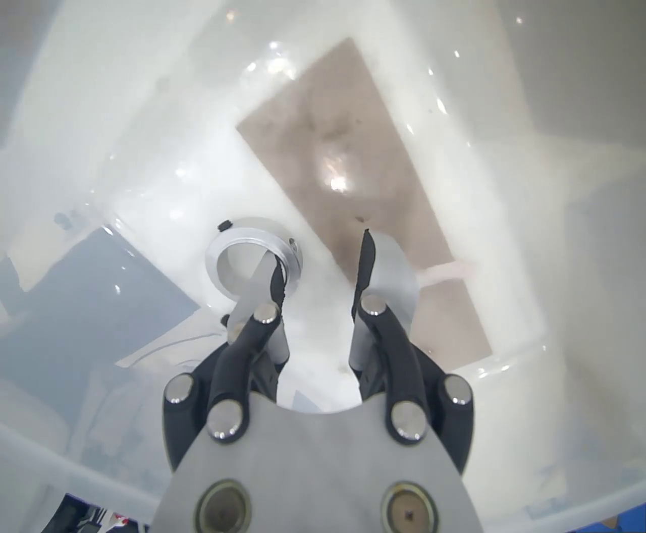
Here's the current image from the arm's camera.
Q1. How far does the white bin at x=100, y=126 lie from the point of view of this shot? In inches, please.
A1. 4.0

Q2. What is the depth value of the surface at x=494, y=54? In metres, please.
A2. 0.089

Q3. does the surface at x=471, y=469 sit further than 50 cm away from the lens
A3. No

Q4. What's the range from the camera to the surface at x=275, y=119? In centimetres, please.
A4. 10.1

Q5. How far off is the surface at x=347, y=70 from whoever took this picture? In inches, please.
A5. 3.6

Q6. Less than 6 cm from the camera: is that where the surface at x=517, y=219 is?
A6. No

